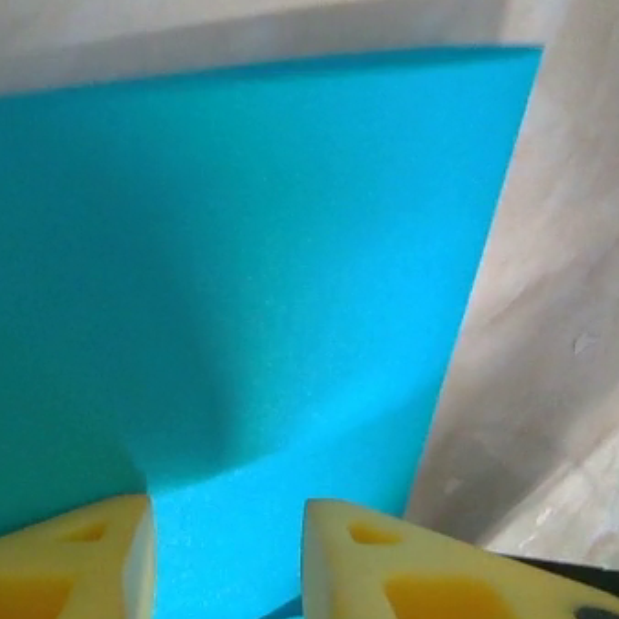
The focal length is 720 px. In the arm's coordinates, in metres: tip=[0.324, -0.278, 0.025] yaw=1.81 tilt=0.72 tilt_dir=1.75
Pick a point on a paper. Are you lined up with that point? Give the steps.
Paper: at (11, 310)
Spot straight below the gripper: (192, 499)
Offset right in the image: about -0.021 m
Offset up in the image: about 0.039 m
Image right, in the arm's axes = (cos(yaw), sin(yaw)) = (cos(1.81), sin(1.81)) = (-0.237, 0.972)
Image up, in the arm's axes = (-sin(yaw), cos(yaw)) = (-0.972, -0.237)
Move = offset right * image right + offset up * image up = -0.021 * (-0.237, 0.972) + 0.039 * (-0.972, -0.237) = (-0.033, -0.030) m
New position = tip + move = (0.324, -0.278) + (-0.033, -0.030) = (0.291, -0.308) m
Distance to move = sqrt((-0.033)^2 + (-0.030)^2) = 0.045 m
Lined up (within 0.02 m)? 0.045 >= 0.02, so no
